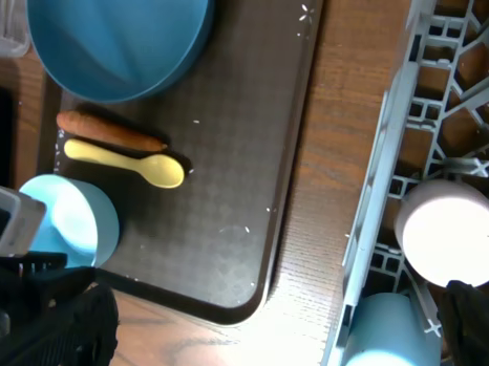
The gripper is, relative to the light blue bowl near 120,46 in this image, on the right.
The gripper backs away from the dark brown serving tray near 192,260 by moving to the right.
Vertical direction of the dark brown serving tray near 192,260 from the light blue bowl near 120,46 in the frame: down
